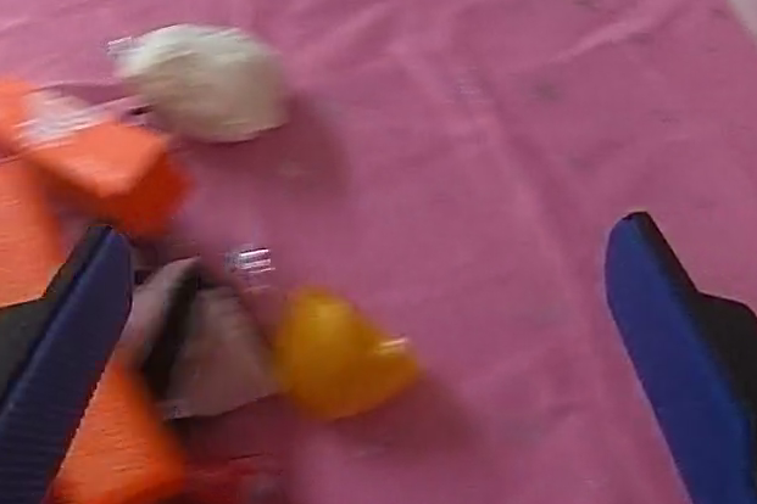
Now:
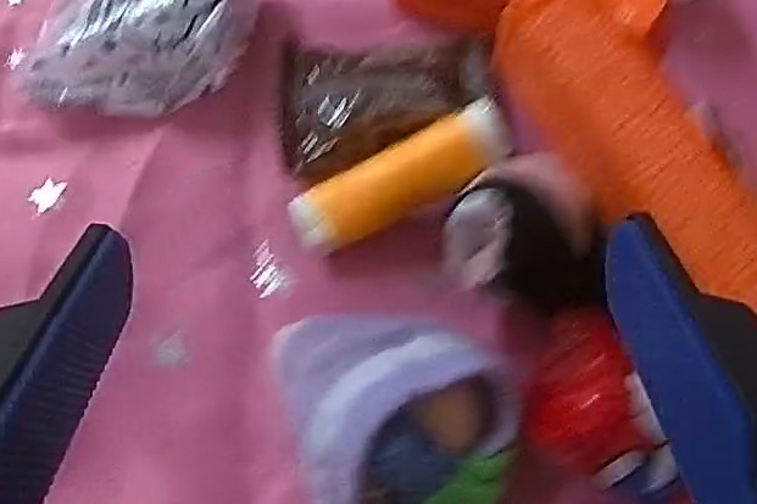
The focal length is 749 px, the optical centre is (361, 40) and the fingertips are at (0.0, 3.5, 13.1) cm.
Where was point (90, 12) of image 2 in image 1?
out of view
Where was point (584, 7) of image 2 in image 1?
[21, 182]
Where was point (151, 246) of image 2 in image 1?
out of view
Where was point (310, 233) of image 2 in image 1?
out of view
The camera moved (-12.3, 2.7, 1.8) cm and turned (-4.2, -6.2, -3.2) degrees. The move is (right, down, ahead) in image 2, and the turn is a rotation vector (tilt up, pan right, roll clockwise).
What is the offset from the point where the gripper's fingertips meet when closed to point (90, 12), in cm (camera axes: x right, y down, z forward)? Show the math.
Match in image 1: out of view, so can't triangulate
Depth by eye ≈ 22.0 cm
Right of the camera ≈ -8.3 cm
Down from the camera ≈ -0.8 cm
From the fingertips = (right, down, depth) - fingertips = (-8.3, -0.8, 22.0) - (0.0, 3.5, 13.1) = (-8.3, -4.3, 8.9) cm
Between the fingers? no
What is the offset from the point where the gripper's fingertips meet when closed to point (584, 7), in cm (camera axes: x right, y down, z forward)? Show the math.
Match in image 1: (21, 182)
Lens distortion: too large to triangulate
Depth by eye ≈ 16.5 cm
Right of the camera ≈ 5.1 cm
Down from the camera ≈ -0.7 cm
From the fingertips = (right, down, depth) - fingertips = (5.1, -0.7, 16.5) - (0.0, 3.5, 13.1) = (5.1, -4.2, 3.4) cm
Between the fingers? no
